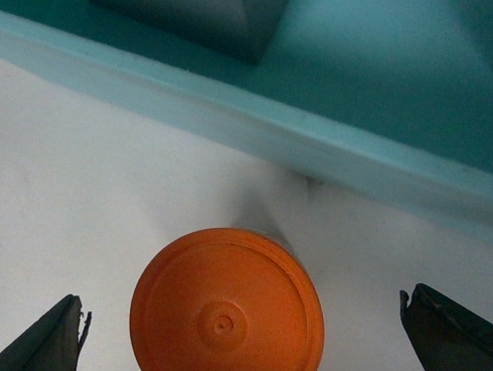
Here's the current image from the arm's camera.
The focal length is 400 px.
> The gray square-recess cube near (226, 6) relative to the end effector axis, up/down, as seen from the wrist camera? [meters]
Estimate: 0.061 meters up.
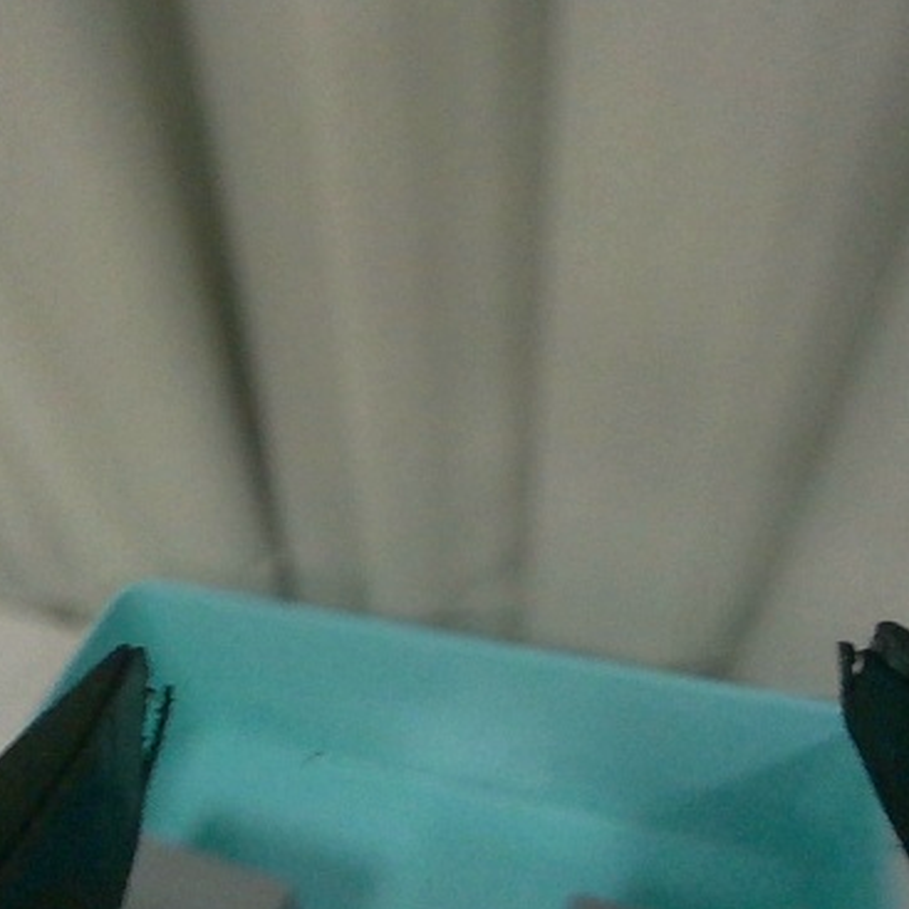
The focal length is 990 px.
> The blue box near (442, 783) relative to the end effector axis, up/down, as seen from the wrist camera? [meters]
Estimate: 0.299 meters down.
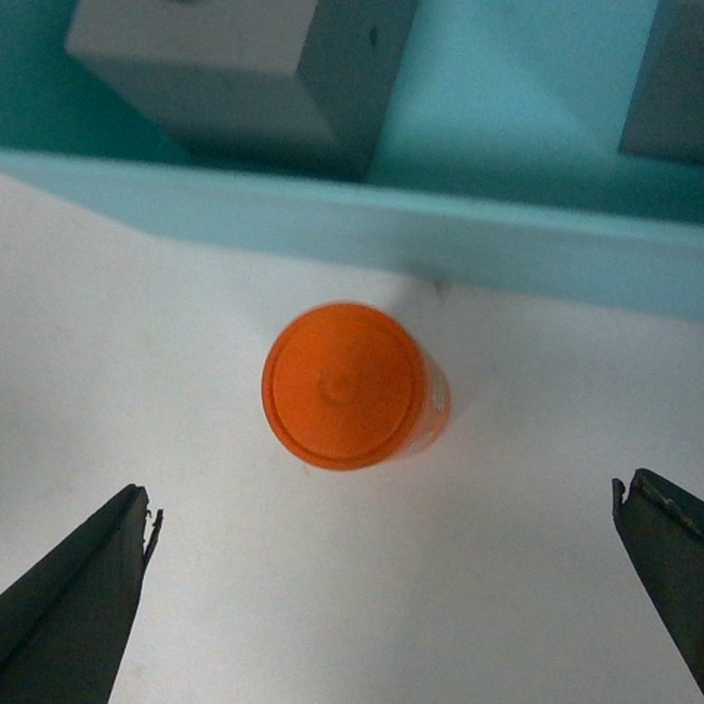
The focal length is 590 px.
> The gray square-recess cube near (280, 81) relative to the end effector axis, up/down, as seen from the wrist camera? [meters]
Estimate: 0.054 meters up.
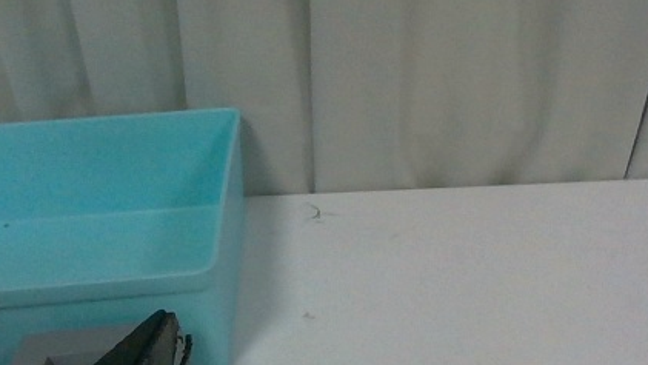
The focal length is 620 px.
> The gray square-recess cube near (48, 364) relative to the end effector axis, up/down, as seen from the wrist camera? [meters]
Estimate: 0.186 meters down.
